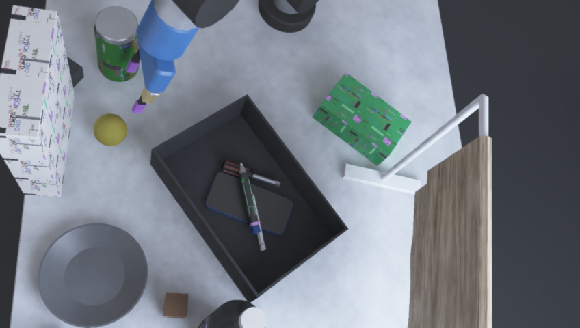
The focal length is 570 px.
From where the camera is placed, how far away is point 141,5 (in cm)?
112.1

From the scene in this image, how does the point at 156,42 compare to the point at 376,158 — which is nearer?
the point at 156,42

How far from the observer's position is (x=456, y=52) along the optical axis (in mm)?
2286

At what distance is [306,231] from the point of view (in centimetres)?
104.2

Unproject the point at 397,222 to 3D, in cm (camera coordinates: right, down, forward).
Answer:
(20.7, 11.2, 109.8)

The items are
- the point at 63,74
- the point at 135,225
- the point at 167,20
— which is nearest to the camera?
the point at 167,20

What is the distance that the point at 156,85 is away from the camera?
2.772 ft

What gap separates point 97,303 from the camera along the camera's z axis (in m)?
0.911

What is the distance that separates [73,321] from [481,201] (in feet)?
2.056

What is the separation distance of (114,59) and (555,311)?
5.711 feet

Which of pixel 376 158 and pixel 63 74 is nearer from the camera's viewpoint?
pixel 63 74

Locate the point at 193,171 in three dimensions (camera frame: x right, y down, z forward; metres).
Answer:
(-0.174, 0.014, 1.027)

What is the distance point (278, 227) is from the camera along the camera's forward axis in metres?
1.022

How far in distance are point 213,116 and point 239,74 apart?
16.0cm

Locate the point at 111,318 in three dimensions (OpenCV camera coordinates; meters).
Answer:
(-0.280, 0.241, 0.893)

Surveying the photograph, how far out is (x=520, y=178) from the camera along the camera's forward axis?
2.153 m

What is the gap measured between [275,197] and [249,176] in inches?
2.38

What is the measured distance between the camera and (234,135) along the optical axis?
3.516 ft

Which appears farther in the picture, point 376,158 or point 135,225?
point 376,158

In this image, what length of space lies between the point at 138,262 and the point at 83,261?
8.8 cm

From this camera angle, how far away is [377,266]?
3.466 ft

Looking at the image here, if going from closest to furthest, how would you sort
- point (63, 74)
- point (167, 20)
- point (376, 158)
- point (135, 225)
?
point (167, 20)
point (63, 74)
point (135, 225)
point (376, 158)

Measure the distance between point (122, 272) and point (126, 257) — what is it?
0.024 m
